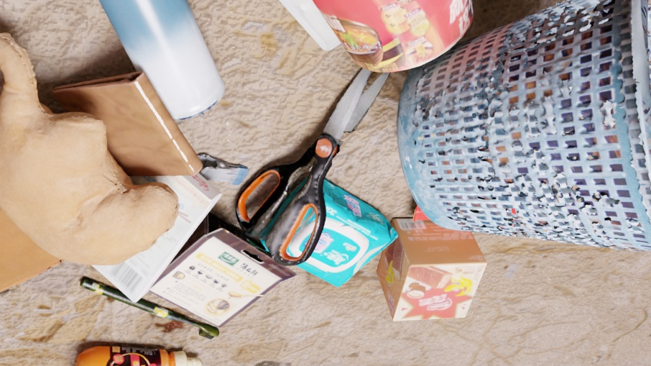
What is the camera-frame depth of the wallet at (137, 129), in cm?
57.5
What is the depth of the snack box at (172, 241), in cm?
65.5
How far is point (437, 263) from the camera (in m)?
0.731
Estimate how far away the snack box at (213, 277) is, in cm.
72.2
